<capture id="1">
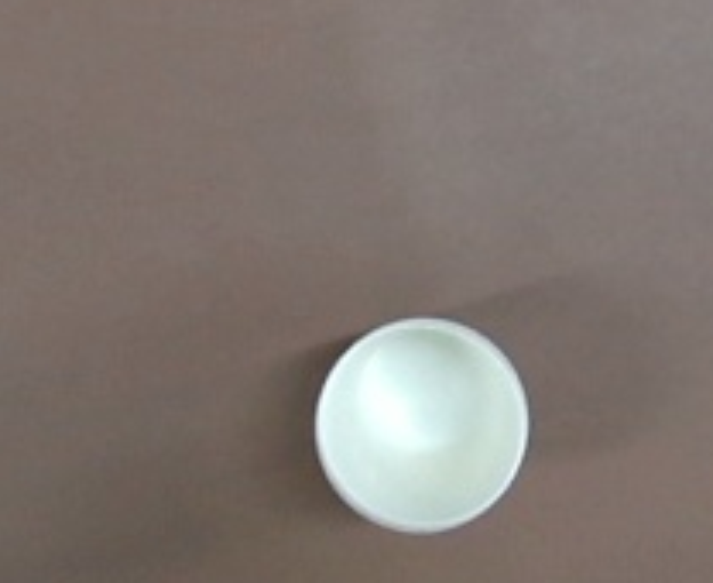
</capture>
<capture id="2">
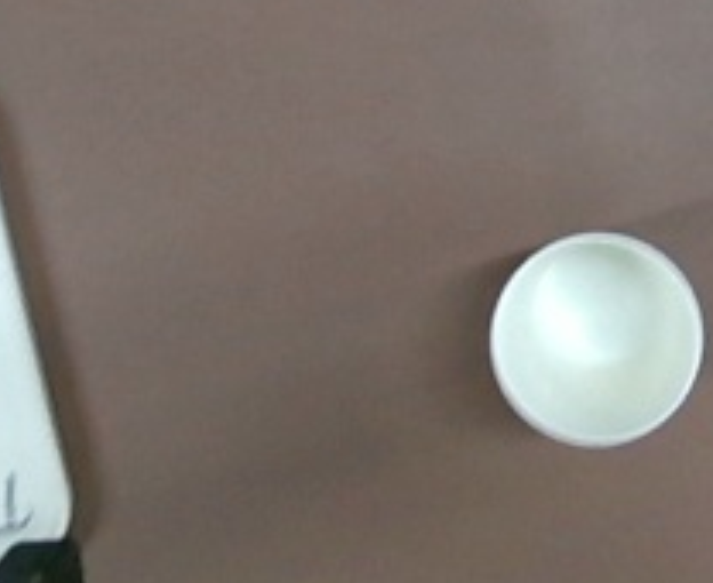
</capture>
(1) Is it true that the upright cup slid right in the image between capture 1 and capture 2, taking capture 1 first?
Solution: Yes
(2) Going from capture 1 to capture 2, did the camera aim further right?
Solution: No
